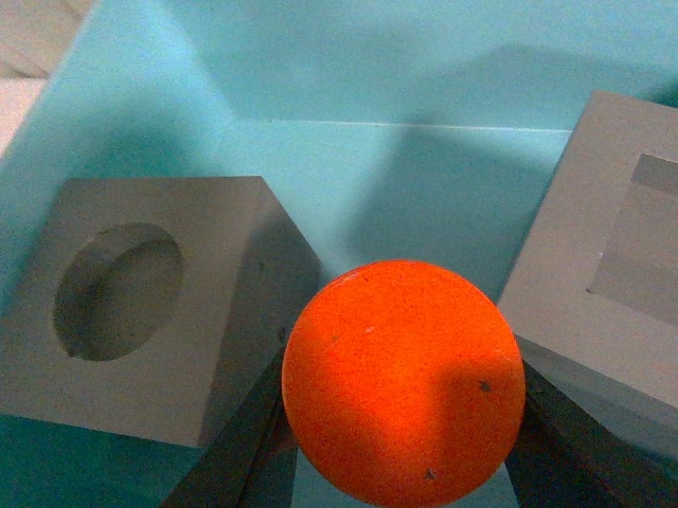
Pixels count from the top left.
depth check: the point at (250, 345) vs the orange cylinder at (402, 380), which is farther The point at (250, 345) is further away.
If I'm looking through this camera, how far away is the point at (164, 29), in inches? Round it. Around 9 in.
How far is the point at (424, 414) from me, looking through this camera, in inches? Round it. About 3 in.
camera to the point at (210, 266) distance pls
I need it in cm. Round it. It's about 15 cm away.
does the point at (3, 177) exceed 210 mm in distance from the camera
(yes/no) no
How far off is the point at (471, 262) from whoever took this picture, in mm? Its depth is about 217 mm.
